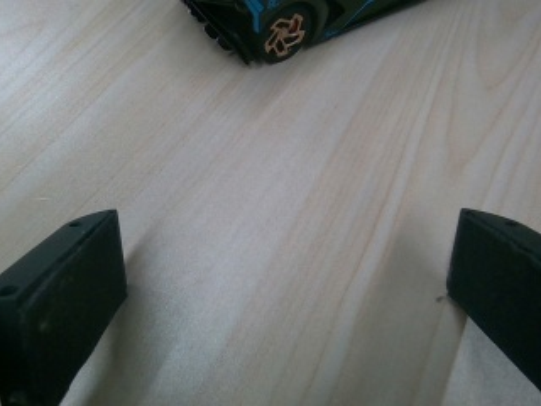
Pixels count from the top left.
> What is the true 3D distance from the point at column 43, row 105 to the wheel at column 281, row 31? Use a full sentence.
The distance separating the point at column 43, row 105 and the wheel at column 281, row 31 is roughly 0.086 metres.
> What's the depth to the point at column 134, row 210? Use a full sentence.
Along the camera's viewing axis, the point at column 134, row 210 is 0.105 metres out.
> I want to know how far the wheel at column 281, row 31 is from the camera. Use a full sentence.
By my estimate, the wheel at column 281, row 31 is 0.125 metres from the camera.
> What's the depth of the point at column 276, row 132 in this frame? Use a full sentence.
The camera sees the point at column 276, row 132 at a depth of 0.122 metres.
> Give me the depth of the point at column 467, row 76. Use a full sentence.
The photo places the point at column 467, row 76 at a depth of 0.139 metres.
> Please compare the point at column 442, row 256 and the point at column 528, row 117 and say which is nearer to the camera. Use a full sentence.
Of the two, the point at column 442, row 256 and the point at column 528, row 117, the one nearest the camera is the point at column 442, row 256.
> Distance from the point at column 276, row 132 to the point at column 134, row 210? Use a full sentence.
The 3D distance between the point at column 134, row 210 and the point at column 276, row 132 comes to 0.052 metres.
